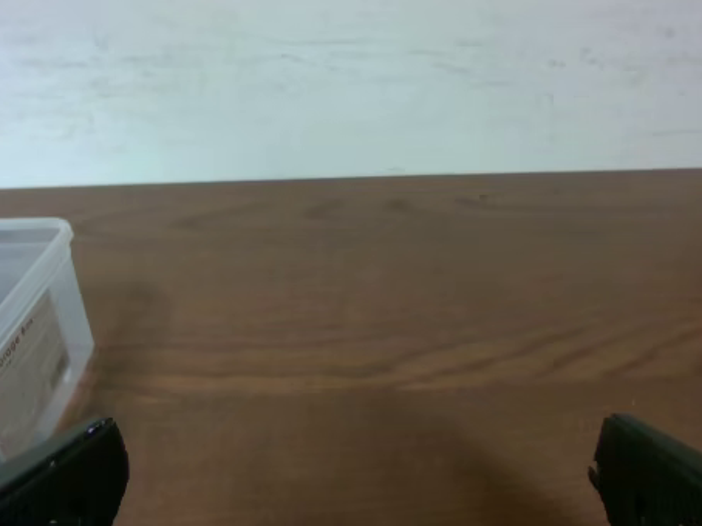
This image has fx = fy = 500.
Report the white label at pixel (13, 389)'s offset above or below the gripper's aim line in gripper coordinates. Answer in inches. down 3.4
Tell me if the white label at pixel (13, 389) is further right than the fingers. nope
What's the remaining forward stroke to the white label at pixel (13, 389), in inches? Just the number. 5.2
